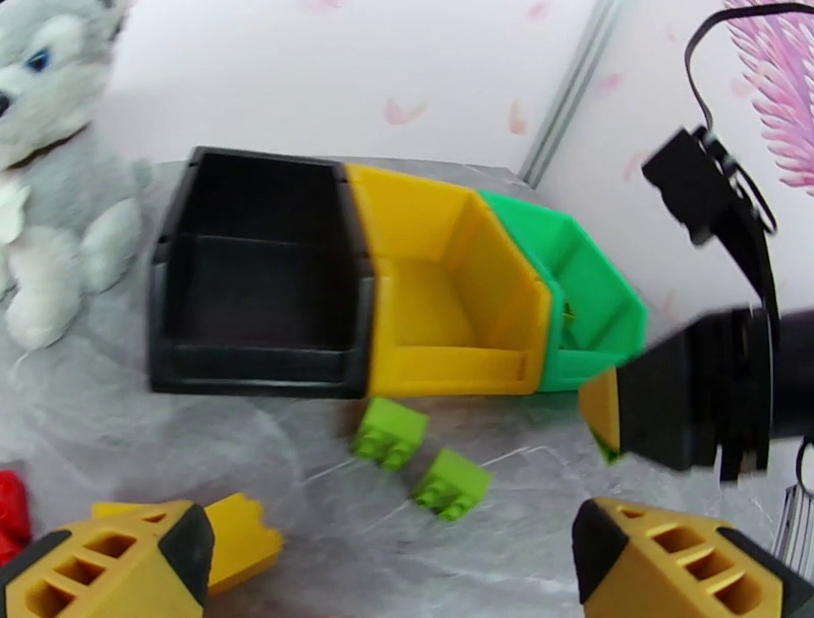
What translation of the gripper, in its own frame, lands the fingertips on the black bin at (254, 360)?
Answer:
2.9 inches left / 1.2 inches down / 4.7 inches forward
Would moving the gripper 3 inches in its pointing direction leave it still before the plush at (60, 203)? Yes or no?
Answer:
yes
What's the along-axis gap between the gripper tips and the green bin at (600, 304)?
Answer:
10.4 inches
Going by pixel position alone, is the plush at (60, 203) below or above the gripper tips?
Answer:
above
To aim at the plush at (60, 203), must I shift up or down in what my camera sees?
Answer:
up
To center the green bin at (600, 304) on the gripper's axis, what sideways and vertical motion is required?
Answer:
7.4 inches right / 2.7 inches down
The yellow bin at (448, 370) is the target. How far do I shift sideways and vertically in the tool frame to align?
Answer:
1.2 inches right / 2.3 inches down
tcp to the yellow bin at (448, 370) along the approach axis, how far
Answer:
5.9 inches
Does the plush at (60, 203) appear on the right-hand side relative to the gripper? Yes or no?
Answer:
no
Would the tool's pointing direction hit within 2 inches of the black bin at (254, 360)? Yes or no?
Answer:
no
